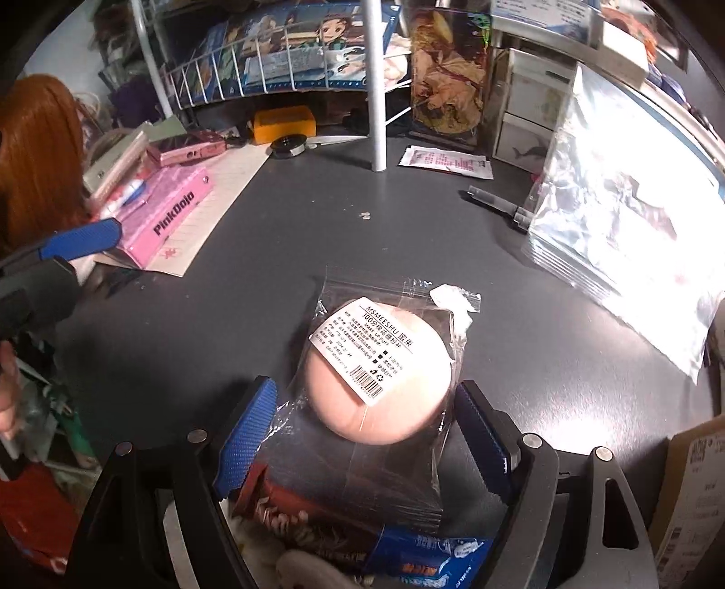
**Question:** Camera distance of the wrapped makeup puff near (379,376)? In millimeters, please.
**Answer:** Looks like 110 millimeters.

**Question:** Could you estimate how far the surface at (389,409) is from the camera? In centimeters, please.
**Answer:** I'd say 10.5 centimeters.

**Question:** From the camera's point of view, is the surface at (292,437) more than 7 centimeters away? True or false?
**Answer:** True

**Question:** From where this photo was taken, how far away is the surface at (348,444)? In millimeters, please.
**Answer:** 115 millimeters from the camera.

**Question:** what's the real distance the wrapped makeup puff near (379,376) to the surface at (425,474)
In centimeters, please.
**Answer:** That's roughly 5.0 centimeters.

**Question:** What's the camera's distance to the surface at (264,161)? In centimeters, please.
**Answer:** Roughly 24.9 centimeters.

